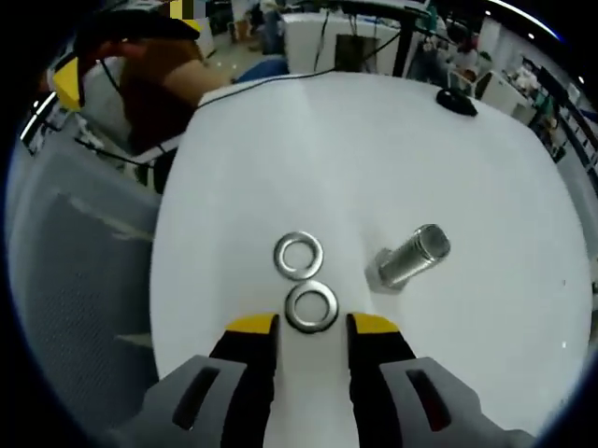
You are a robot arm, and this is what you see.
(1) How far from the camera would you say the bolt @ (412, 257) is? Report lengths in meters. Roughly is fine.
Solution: Roughly 0.08 meters
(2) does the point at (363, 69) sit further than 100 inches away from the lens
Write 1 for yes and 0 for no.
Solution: 0
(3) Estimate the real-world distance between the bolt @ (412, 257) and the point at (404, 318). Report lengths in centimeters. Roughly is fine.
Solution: Roughly 7 centimeters
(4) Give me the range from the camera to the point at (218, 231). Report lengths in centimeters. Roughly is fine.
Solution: Roughly 15 centimeters
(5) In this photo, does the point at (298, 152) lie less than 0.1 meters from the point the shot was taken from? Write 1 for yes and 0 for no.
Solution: 0
